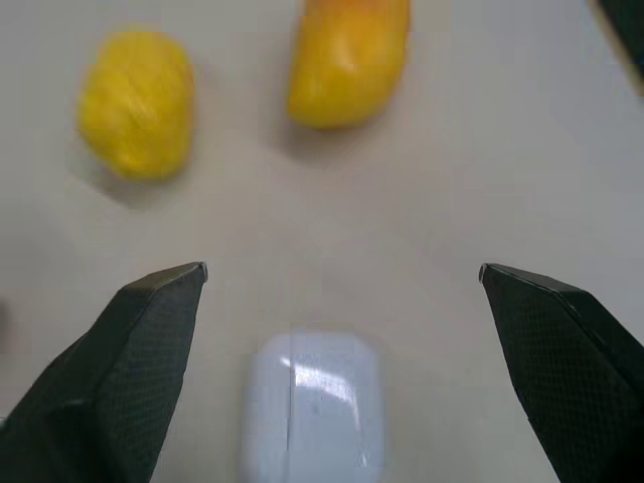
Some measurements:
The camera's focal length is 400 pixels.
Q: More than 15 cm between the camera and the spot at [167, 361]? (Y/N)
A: N
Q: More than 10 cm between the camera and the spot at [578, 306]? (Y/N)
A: N
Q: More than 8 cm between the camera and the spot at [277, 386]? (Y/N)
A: Y
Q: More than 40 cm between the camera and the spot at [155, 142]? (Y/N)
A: N
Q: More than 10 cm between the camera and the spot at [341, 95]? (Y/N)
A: Y
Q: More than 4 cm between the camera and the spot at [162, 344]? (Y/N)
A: Y
